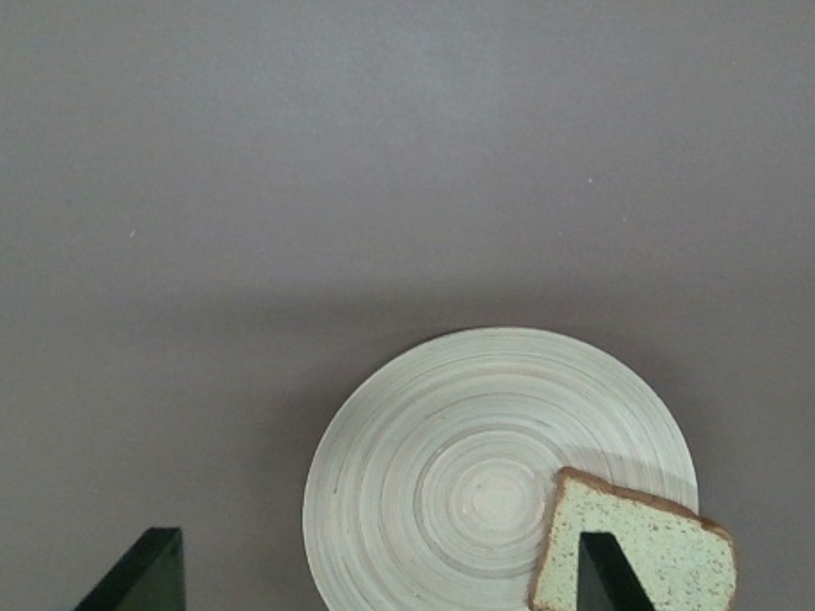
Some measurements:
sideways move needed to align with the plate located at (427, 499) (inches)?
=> Seen from the wrist camera, the plate located at (427, 499) is offset from the fingertips by 0.4 in to the right.
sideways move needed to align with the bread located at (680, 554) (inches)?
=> Seen from the wrist camera, the bread located at (680, 554) is offset from the fingertips by 7.8 in to the right.
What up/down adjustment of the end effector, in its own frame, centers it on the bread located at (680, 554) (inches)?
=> Looking through the wrist camera, the vertical separation between the gripper's forward line and the bread located at (680, 554) is 6.6 in down.
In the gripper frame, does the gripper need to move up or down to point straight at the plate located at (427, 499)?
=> In the tool frame, pointing straight at the plate located at (427, 499) requires the gripper to move down.
